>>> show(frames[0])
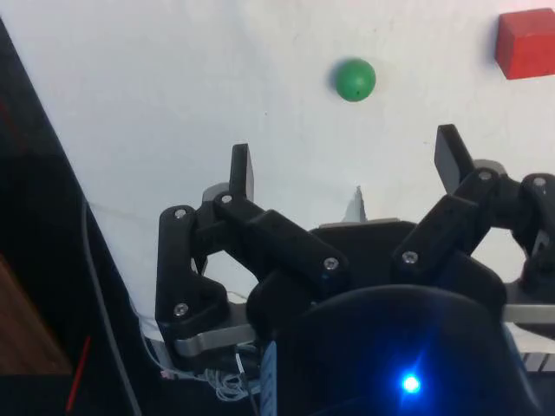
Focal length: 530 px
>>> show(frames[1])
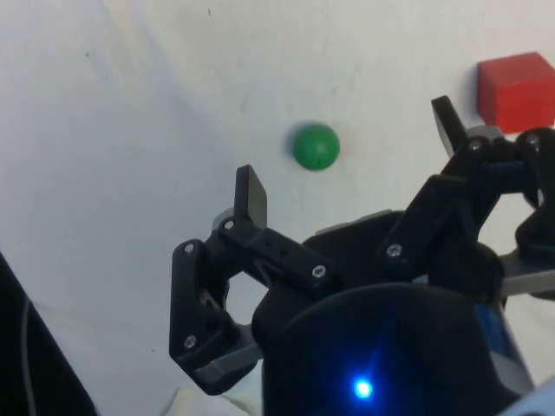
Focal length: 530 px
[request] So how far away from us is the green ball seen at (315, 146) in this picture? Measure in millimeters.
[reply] 468 mm.
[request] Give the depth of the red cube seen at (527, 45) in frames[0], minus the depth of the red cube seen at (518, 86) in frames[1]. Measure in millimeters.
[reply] 86 mm.
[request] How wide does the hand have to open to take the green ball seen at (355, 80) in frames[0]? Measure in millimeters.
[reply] 42 mm.
